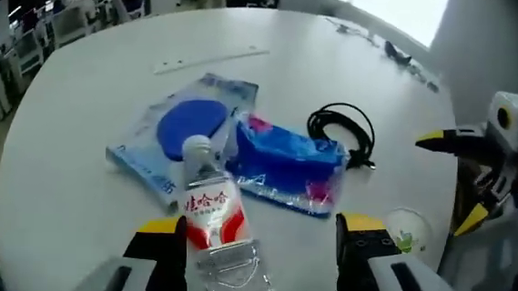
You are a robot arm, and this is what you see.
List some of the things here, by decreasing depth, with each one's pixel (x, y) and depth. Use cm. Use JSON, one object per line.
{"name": "white chair", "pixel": [140, 12], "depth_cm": 168.2}
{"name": "white plastic strip", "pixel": [167, 65], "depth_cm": 35.6}
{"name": "coiled black cable", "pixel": [320, 118], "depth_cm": 29.3}
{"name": "blue round disc", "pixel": [188, 118], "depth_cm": 24.3}
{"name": "light blue plastic package", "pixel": [280, 166], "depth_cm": 20.7}
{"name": "light blue plastic package", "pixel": [139, 152], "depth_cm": 19.3}

